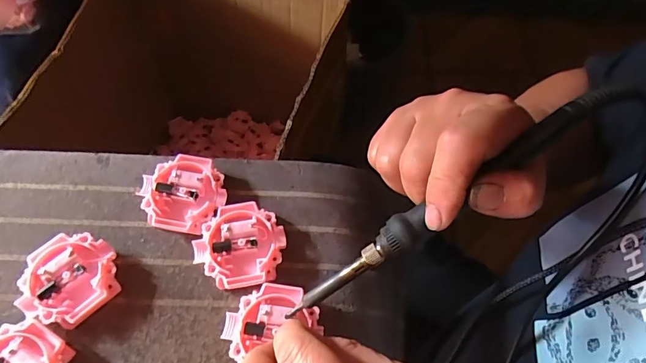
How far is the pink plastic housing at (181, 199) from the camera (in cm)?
28.4
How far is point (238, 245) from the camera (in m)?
0.26
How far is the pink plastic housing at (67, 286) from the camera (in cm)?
25.6
